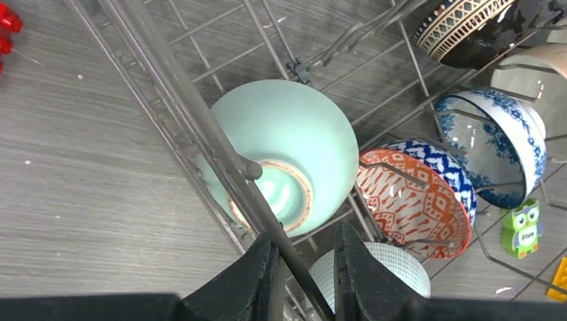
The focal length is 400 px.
- point (10, 112) camera range (inches): 11.7
- point (534, 99) camera range (inches): 12.7
- point (235, 53) camera range (inches): 13.5
- point (50, 229) camera range (inches): 12.4
- point (51, 199) camera range (inches): 12.3
- point (15, 226) camera range (inches): 12.1
